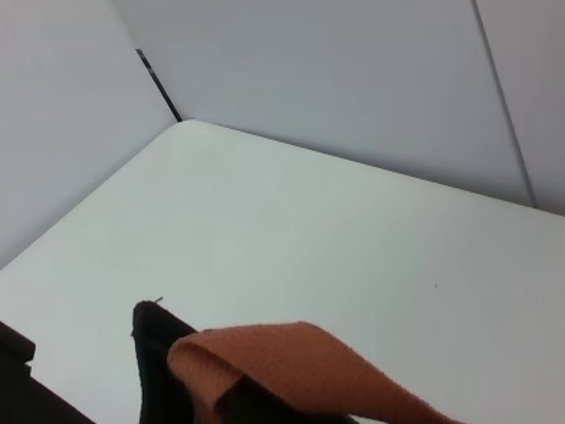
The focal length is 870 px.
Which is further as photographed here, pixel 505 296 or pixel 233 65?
pixel 233 65

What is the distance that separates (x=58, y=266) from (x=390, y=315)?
32.7cm

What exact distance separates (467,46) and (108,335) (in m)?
0.32

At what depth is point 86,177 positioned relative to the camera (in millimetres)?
809

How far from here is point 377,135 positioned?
62.9 centimetres

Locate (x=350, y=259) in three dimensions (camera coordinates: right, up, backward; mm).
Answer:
(46, -32, -588)

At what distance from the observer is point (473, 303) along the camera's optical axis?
0.51 metres

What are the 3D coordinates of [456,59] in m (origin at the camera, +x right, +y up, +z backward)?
(0.099, 0.087, -0.507)

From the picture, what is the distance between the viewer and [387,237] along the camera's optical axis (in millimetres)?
590

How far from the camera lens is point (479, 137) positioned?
1.811 feet

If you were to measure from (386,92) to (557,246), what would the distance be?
14.8 cm

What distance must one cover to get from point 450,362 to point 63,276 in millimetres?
362

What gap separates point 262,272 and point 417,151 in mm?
137

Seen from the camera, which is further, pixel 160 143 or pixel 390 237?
pixel 160 143

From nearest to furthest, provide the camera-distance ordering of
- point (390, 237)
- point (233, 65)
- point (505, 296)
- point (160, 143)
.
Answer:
point (505, 296), point (390, 237), point (233, 65), point (160, 143)

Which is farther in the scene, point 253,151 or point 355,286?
point 253,151

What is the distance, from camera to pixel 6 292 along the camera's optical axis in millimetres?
736

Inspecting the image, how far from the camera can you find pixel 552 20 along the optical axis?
0.43 meters

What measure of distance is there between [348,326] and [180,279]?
0.16m

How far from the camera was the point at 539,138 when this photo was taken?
51.0 cm

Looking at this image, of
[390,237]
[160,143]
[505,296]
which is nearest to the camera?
[505,296]

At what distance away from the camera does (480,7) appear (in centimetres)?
46.0

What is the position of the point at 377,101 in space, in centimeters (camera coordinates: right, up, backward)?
(6.4, 7.4, -59.4)
